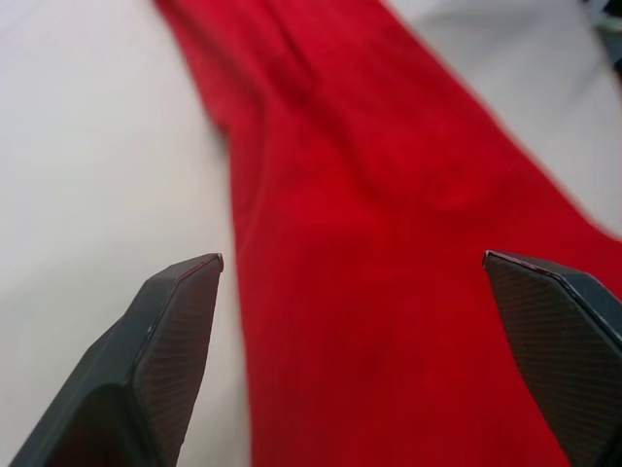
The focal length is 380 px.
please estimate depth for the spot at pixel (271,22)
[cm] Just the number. 23.8
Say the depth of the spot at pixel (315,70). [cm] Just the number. 22.1
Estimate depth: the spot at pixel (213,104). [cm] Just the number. 19.7
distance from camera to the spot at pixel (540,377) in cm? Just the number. 7.5
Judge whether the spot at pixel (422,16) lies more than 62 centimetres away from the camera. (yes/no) no
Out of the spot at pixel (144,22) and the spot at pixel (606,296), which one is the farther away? spot at pixel (144,22)
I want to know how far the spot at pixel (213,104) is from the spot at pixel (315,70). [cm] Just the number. 6.4
